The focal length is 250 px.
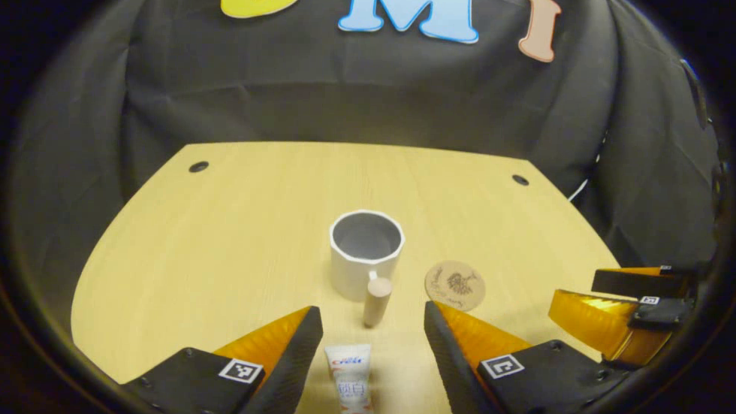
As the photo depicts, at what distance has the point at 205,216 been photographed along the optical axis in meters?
0.32

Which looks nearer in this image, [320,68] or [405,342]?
[405,342]

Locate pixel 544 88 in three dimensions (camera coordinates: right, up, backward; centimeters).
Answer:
(57.5, 43.2, -53.2)

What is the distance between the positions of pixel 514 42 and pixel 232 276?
92.0cm

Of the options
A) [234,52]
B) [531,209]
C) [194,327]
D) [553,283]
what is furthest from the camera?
[234,52]

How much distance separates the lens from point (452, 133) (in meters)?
0.79

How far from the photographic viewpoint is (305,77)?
67.0 centimetres

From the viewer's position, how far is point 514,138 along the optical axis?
0.68m

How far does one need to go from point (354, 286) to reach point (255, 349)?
0.15 m

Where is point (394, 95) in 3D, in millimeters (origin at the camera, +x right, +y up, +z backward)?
(89, 424, -720)

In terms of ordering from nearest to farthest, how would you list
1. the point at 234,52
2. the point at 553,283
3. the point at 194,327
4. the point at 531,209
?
the point at 194,327 → the point at 553,283 → the point at 531,209 → the point at 234,52

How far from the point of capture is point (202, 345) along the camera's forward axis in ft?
0.54

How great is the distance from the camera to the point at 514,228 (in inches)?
14.05

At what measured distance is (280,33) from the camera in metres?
0.55

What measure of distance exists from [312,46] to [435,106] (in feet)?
1.57

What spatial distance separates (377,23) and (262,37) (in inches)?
15.18

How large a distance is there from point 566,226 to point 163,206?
0.79 m

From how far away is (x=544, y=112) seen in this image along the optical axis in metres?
0.59

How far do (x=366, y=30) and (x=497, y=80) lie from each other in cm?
45.5

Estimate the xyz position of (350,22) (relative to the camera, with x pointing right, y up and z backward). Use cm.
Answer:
(-5.8, 65.9, -54.2)

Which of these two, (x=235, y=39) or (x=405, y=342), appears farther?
(x=235, y=39)

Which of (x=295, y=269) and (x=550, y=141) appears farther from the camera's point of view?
(x=550, y=141)

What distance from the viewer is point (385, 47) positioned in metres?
0.61
